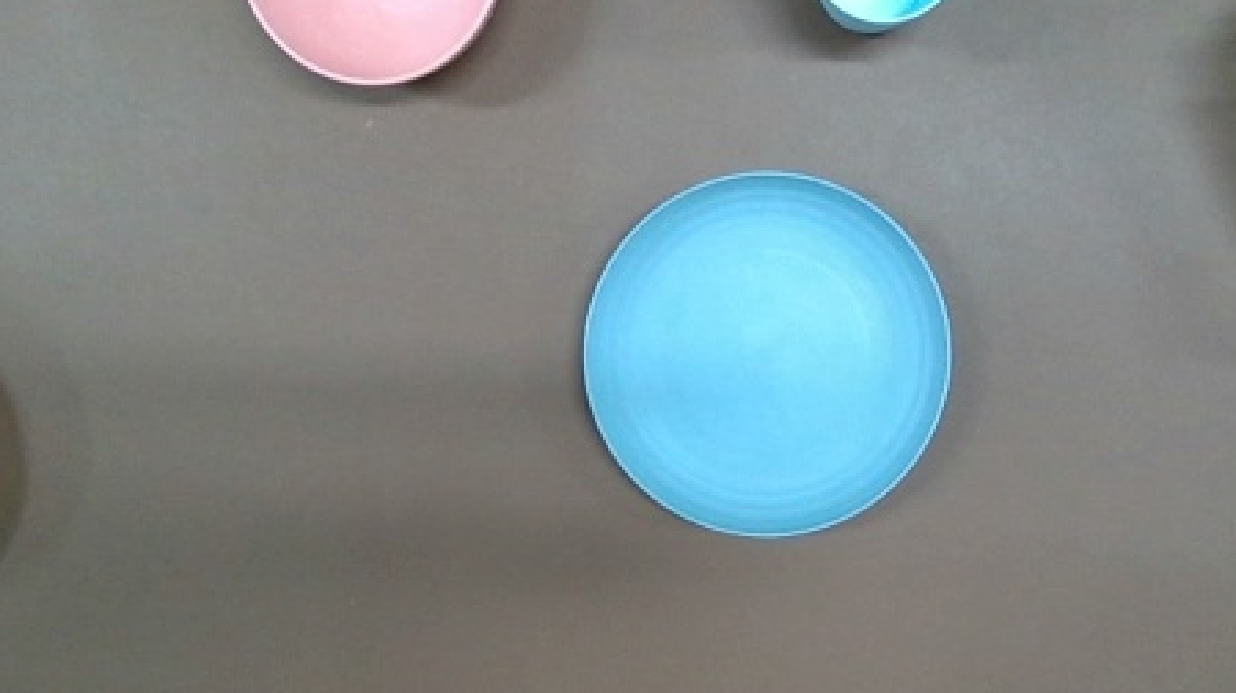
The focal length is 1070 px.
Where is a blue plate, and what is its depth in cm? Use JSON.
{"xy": [766, 317], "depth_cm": 59.9}
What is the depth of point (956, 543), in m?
0.613
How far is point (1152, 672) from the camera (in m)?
0.619
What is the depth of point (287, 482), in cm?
62.5
